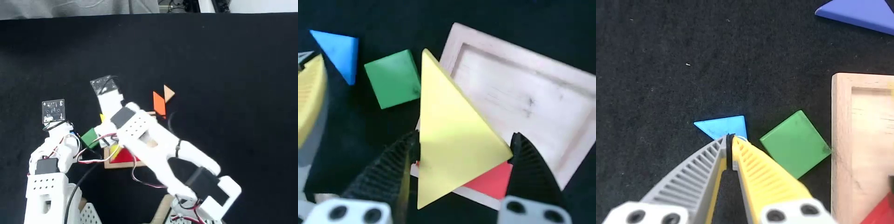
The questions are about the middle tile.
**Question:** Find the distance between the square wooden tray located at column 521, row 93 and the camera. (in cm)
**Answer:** 15.0 centimeters.

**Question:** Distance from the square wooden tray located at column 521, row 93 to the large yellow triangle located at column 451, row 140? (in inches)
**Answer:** 2.6 inches.

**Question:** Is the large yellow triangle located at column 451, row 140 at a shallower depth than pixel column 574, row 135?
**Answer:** Yes.

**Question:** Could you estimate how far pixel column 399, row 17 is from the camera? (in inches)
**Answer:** 5.9 inches.

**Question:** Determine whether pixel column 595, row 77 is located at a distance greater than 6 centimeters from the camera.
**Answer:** Yes.

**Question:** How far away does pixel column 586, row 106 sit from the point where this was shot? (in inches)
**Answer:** 5.7 inches.

